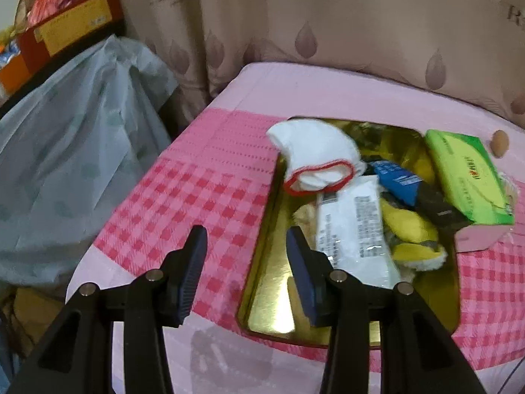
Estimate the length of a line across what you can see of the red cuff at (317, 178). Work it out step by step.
Physical span ≈ 6.1 cm
Edges: (283, 185), (355, 171)
Span in the image = sqrt((355 - 283)^2 + (185 - 171)^2) = 73 px
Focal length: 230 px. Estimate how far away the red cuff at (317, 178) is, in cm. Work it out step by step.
Depth = focal length * physical span / span in the image = 230 * 6.1 / 73 = 19.2 cm
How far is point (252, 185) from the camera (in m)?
0.271
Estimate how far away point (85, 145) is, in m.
0.560
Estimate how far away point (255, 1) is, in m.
0.418
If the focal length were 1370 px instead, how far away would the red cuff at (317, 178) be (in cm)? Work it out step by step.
Depth = focal length * physical span / span in the image = 1370 * 6.1 / 73 = 114.5 cm
